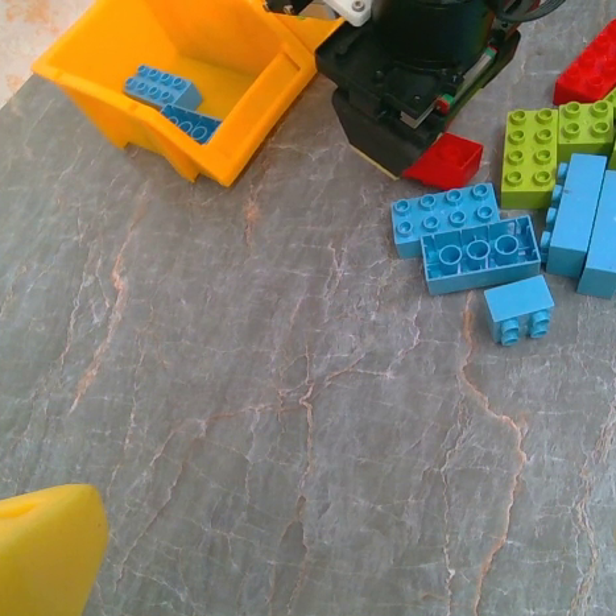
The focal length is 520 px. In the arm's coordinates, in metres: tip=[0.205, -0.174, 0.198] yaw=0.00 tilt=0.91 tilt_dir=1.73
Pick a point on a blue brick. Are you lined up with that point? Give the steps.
Blue brick: pixel (467, 207)
Where the gripper would land, going straight down: (446, 544)
Gap right in the image ≈ 0.031 m
Gap up in the image ≈ 0.188 m
Image right, in the arm's axes = (cos(yaw), sin(yaw)) = (cos(0.00), sin(0.00)) = (1.000, 0.000)
Image up, in the arm's axes = (-sin(yaw), cos(yaw)) = (0.000, 1.000)
Move = gap right * image right + gap up * image up = 0.031 * (1.000, 0.000) + 0.188 * (0.000, 1.000) = (0.031, 0.188) m
Target = tip + move = (0.205, -0.174) + (0.031, 0.188) = (0.236, 0.014) m
Distance to move = sqrt(0.031^2 + 0.188^2) = 0.191 m
Lined up (within 0.02 m)? 0.191 >= 0.02, so no
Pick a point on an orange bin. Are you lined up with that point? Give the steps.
Orange bin: pixel (247, 56)
Where the gripper would land, going straight down: (446, 544)
Gap right in the image ≈ -0.125 m
Gap up in the image ≈ 0.363 m
Image right, in the arm's axes = (cos(yaw), sin(yaw)) = (cos(0.00), sin(0.00)) = (1.000, 0.000)
Image up, in the arm's axes = (-sin(yaw), cos(yaw)) = (0.000, 1.000)
Move = gap right * image right + gap up * image up = -0.125 * (1.000, 0.000) + 0.363 * (0.000, 1.000) = (-0.125, 0.363) m
Target = tip + move = (0.205, -0.174) + (-0.125, 0.363) = (0.080, 0.189) m
Distance to move = sqrt((-0.125)^2 + 0.363^2) = 0.384 m
Lined up (within 0.02 m)? 0.384 >= 0.02, so no
